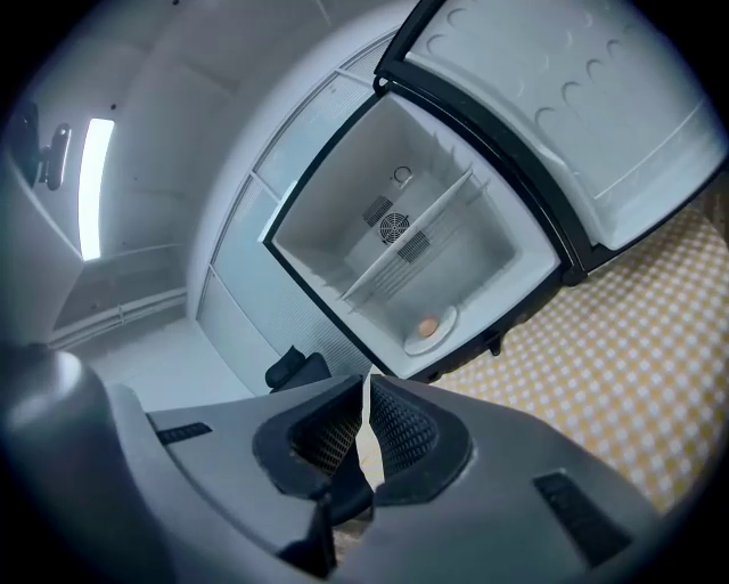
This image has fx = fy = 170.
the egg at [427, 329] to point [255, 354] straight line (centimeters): 194.4
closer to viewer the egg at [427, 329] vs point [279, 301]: egg at [427, 329]
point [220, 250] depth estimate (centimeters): 143.2
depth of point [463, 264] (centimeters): 43.1
